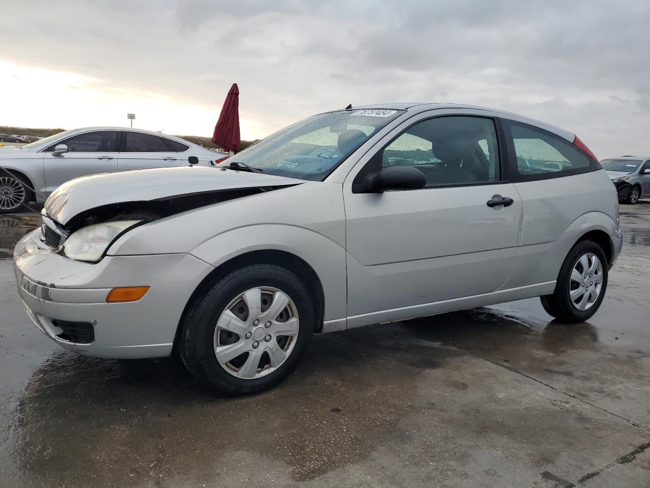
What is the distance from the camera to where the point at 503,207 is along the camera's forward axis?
3.88 meters

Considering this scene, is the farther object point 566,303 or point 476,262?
point 566,303

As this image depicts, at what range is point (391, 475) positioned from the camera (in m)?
2.39

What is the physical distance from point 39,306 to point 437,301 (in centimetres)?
227

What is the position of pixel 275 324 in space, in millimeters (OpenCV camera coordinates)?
(-254, 415, 3047)

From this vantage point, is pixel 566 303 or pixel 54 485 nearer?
pixel 54 485

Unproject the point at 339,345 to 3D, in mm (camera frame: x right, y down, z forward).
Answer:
(97, 681, 3947)

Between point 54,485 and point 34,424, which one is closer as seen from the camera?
point 54,485

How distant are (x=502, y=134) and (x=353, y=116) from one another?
3.50 feet

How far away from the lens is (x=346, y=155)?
11.2 ft

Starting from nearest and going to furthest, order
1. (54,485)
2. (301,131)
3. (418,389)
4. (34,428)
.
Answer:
(54,485), (34,428), (418,389), (301,131)

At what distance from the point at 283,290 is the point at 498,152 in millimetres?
1955

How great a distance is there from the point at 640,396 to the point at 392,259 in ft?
5.15

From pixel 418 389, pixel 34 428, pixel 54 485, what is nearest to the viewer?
pixel 54 485

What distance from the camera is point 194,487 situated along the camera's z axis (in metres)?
2.27

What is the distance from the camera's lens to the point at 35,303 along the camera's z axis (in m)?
2.85

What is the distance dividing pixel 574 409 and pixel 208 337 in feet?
6.31

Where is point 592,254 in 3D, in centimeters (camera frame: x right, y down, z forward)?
(207, 8, 454)

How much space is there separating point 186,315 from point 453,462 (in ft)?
4.59

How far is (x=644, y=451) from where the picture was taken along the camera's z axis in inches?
105

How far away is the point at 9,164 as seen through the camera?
31.3 ft

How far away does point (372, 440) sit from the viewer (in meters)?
2.66

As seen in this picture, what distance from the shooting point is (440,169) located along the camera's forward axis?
3.76 m
